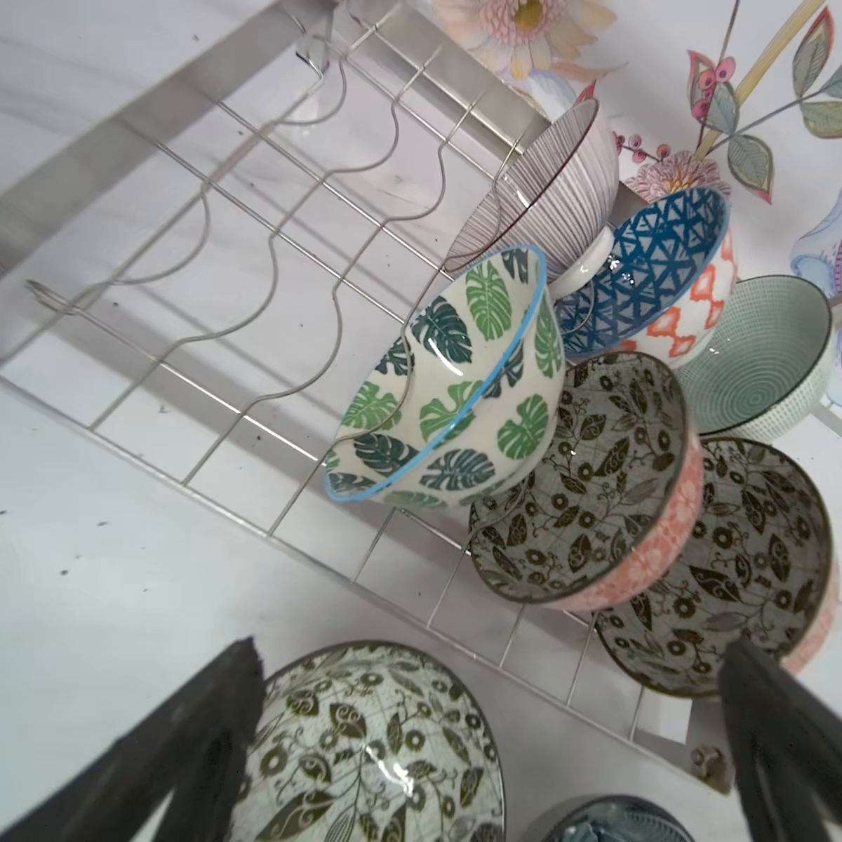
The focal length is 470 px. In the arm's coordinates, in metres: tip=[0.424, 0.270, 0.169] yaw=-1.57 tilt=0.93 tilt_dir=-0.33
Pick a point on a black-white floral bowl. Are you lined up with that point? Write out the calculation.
Black-white floral bowl: pixel (372, 751)
Spot straight below the gripper: (375, 638)
Offset right in the image ≈ 0.013 m
Offset up in the image ≈ -0.045 m
Image right, in the arm's axes = (cos(yaw), sin(yaw)) = (cos(-1.57), sin(-1.57)) = (0.001, -1.000)
Image up, in the arm's axes = (-sin(yaw), cos(yaw)) = (1.000, 0.001)
Move = offset right × image right + offset up × image up = 0.013 × (0.001, -1.000) + (-0.045) × (1.000, 0.001) = (-0.045, -0.013) m
Goal = tip + move = (0.424, 0.270) + (-0.045, -0.013) = (0.379, 0.257) m
Length of the move = √((-0.045)² + (-0.013)²) = 0.047 m
Lined up (within 0.02 m)? 0.047 ≥ 0.02, so no
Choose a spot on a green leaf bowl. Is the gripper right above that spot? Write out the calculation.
Green leaf bowl: pixel (450, 393)
Spot straight below the gripper: (375, 638)
Offset right in the image ≈ 0.033 m
Offset up in the image ≈ 0.107 m
Image right, in the arm's axes = (cos(yaw), sin(yaw)) = (cos(-1.57), sin(-1.57)) = (0.001, -1.000)
Image up, in the arm's axes = (-sin(yaw), cos(yaw)) = (1.000, 0.001)
Move = offset right × image right + offset up × image up = 0.033 × (0.001, -1.000) + 0.107 × (1.000, 0.001) = (0.107, -0.033) m
Goal = tip + move = (0.424, 0.270) + (0.107, -0.033) = (0.531, 0.237) m
Length of the move = √(0.107² + (-0.033)²) = 0.112 m
Lined up (within 0.02 m)? 0.112 ≥ 0.02, so no
